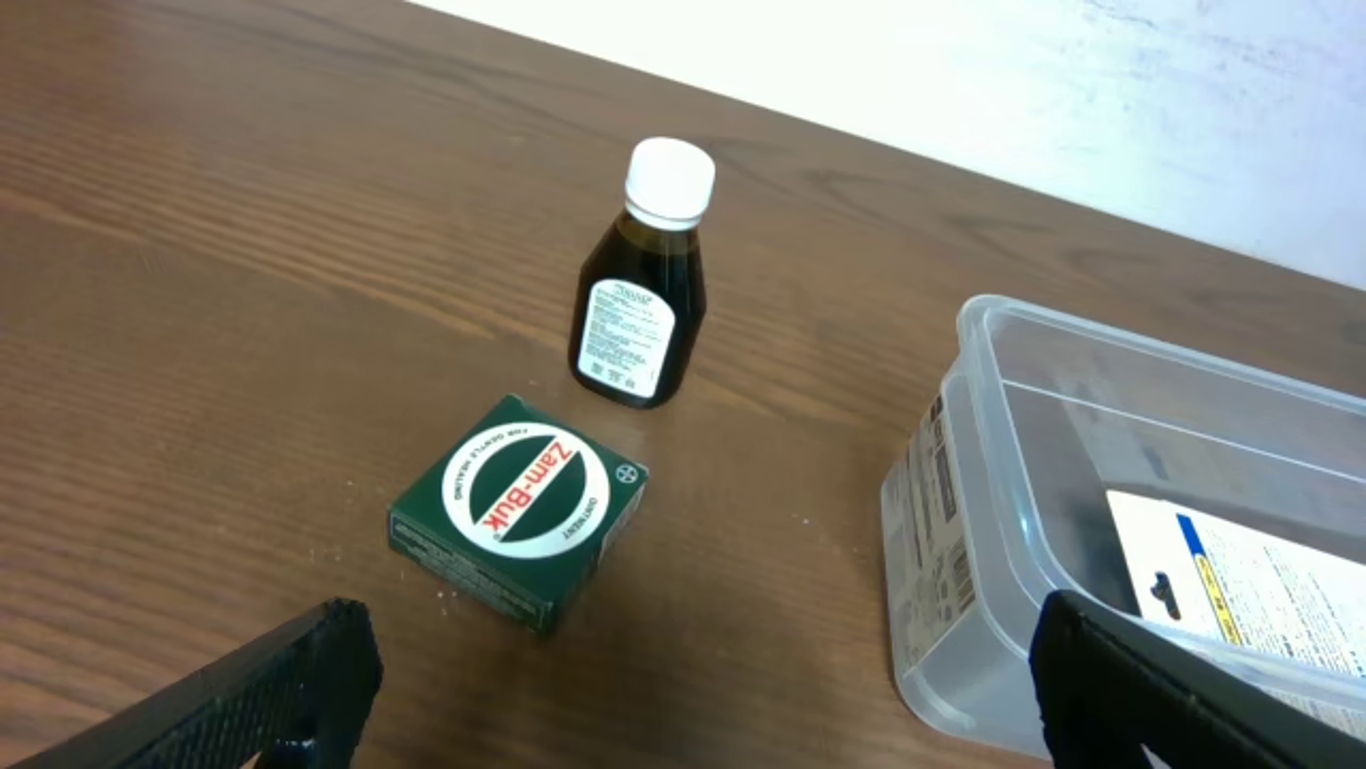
Along the camera's viewing axis, the white cap is 24.1 cm out.
The white cap has a width of 2.9 cm.
Along the camera's viewing axis, the dark green Bayer box is 22.9 cm out.
For the dark green Bayer box, the width is 6.3 cm.
